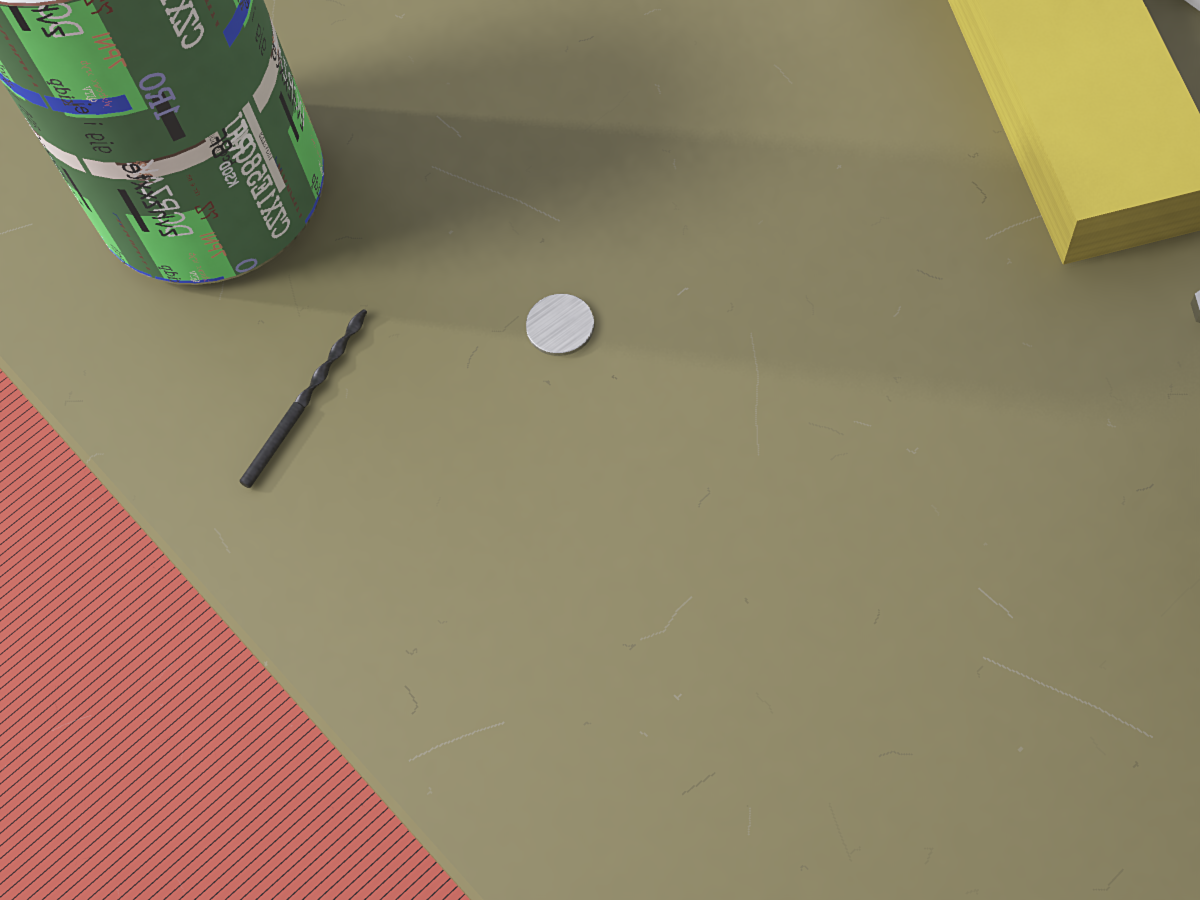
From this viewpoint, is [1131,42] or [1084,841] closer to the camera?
[1084,841]

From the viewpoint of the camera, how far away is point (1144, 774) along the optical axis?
1.237 ft

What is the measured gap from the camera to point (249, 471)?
42.6 centimetres

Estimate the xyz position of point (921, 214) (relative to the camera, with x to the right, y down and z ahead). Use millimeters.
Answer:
(87, -64, 447)

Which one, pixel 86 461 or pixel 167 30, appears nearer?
pixel 167 30

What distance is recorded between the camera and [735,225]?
450 millimetres

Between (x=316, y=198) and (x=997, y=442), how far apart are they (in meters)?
0.196

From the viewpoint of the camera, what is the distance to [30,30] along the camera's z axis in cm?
35.7

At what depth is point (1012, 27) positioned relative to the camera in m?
0.446

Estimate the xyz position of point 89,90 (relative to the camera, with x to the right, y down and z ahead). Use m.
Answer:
(-0.116, -0.082, 0.375)

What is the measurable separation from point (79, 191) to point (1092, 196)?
259 millimetres

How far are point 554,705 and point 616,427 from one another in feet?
0.247

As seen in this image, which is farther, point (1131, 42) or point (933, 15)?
point (933, 15)

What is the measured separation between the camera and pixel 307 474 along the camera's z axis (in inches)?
16.85

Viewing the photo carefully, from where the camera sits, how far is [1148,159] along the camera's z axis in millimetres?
424

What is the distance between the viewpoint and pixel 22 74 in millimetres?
375

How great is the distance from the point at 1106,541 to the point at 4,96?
338mm
